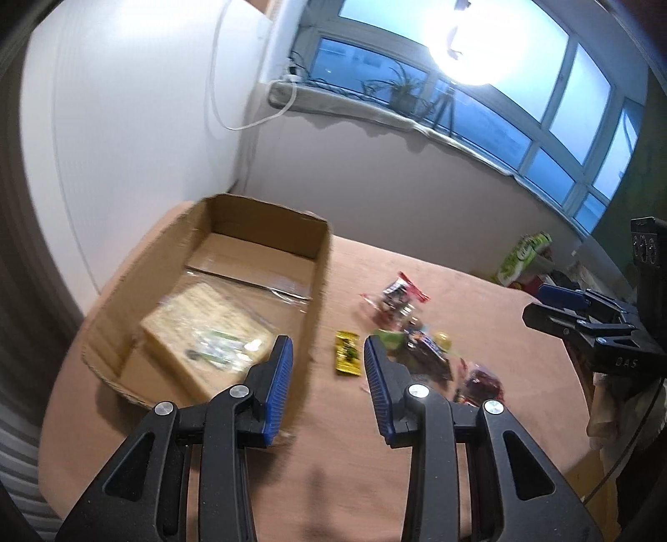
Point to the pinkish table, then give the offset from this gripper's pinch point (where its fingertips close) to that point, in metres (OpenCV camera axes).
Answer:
[333,466], offset (0.004, 0.121, 0.039)

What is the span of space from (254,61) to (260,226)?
512 millimetres

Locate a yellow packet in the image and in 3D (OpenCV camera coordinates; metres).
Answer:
(347, 354), at (0.018, 0.078, 0.251)

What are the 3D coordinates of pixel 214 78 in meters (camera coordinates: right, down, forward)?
(-0.211, -0.365, 0.332)

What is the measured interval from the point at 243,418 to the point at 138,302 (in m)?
0.193

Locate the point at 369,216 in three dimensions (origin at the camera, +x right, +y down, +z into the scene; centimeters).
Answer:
(13.6, -20.4, 83.6)

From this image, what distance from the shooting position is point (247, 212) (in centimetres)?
31.3

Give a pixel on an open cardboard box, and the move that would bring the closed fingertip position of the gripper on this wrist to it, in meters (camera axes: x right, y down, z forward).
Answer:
(323, 267), offset (-0.005, -0.045, 0.138)

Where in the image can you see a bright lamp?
[471, 37]

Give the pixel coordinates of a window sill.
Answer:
(375, 109)

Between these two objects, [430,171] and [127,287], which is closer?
[127,287]

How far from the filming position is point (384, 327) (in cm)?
30.2

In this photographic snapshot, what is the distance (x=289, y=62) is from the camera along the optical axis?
733mm

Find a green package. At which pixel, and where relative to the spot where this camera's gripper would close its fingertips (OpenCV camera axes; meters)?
(525, 254), offset (0.814, -0.129, 0.702)

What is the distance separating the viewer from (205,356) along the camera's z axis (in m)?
0.171

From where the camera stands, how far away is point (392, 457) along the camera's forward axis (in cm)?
18.5

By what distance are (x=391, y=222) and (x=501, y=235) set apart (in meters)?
0.480

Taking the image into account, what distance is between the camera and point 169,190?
0.354 metres

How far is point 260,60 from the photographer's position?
0.496m

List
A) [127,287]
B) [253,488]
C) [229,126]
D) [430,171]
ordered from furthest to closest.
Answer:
1. [430,171]
2. [229,126]
3. [127,287]
4. [253,488]

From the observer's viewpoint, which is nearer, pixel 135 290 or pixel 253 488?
pixel 253 488

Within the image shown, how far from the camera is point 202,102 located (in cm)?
33.9

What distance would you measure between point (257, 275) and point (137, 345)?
160mm
